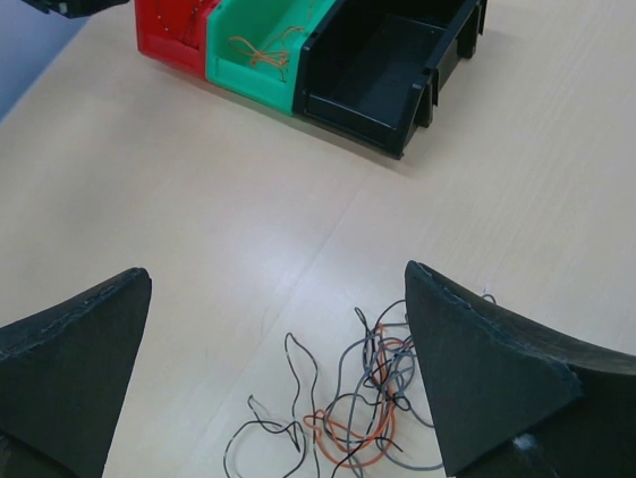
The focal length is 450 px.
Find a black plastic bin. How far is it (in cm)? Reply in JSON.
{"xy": [393, 38], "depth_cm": 47.4}
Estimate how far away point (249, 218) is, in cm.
43.8
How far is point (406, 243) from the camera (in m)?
0.386
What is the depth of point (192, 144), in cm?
49.5
